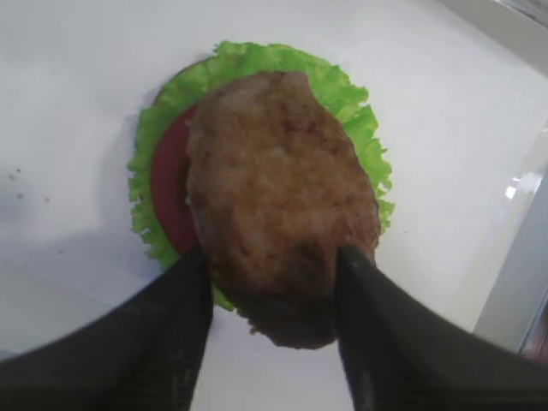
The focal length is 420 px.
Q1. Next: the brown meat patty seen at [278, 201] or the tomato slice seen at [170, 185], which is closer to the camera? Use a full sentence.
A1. In this photo, of the brown meat patty seen at [278, 201] and the tomato slice seen at [170, 185], the one closer to the camera is the brown meat patty.

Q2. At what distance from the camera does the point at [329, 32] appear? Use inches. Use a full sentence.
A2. The estimated depth of the point at [329, 32] from the camera is 7.7 in.

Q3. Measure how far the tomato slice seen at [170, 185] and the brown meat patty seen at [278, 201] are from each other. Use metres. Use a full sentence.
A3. distance from the tomato slice seen at [170, 185] to the brown meat patty seen at [278, 201] is roughly 0.062 m

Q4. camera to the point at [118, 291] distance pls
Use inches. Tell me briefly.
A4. The depth of the point at [118, 291] is 7.6 in.

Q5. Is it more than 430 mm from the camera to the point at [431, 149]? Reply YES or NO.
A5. NO

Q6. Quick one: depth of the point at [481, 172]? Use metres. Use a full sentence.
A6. The point at [481, 172] lies at roughly 0.218 m from the camera.

